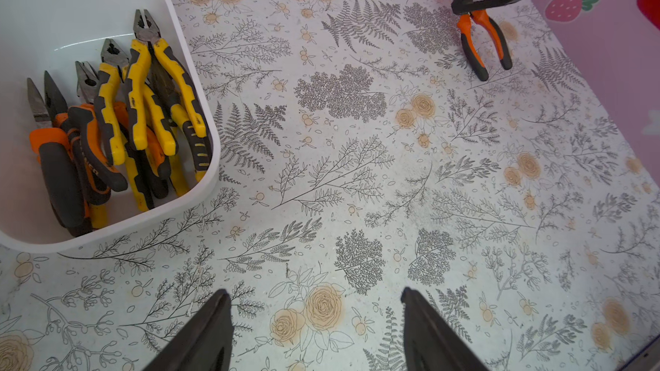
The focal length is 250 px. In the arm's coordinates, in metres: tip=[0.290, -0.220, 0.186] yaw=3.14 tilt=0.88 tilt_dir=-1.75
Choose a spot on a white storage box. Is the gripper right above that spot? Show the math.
White storage box: pixel (54, 15)
Spot straight below the gripper: (289, 279)
Offset right in the image ≈ -0.247 m
Offset up in the image ≈ 0.231 m
Image right, in the arm's axes = (cos(yaw), sin(yaw)) = (cos(3.14), sin(3.14)) = (-1.000, 0.002)
Image up, in the arm's axes = (-sin(yaw), cos(yaw)) = (-0.002, -1.000)
Move = offset right × image right + offset up × image up = -0.247 × (-1.000, 0.002) + 0.231 × (-0.002, -1.000) = (0.247, -0.231) m
Target = tip + move = (0.290, -0.220) + (0.247, -0.231) = (0.537, -0.451) m
Length of the move = √(0.247² + (-0.231)²) = 0.338 m
Lined up (within 0.02 m)? 0.338 ≥ 0.02, so no
